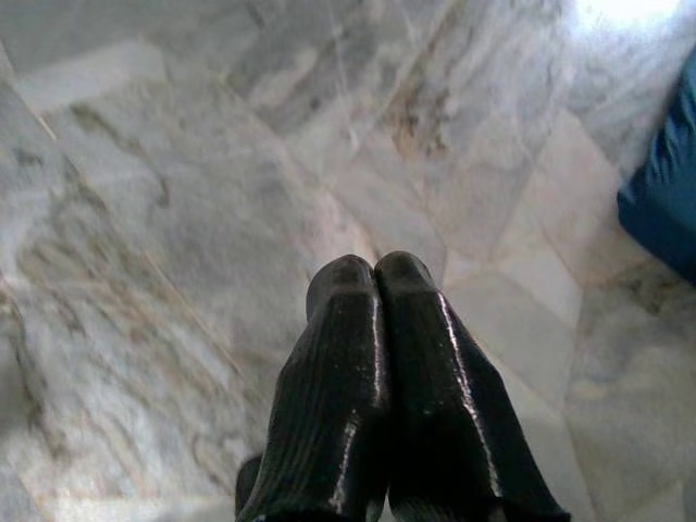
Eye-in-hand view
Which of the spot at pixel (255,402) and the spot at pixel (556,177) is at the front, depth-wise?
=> the spot at pixel (255,402)
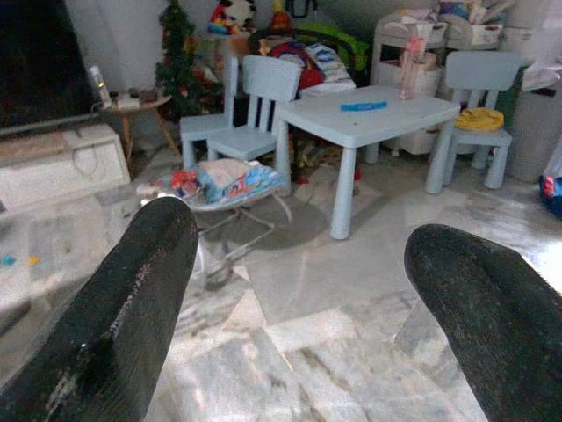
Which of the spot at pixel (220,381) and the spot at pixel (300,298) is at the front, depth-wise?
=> the spot at pixel (220,381)
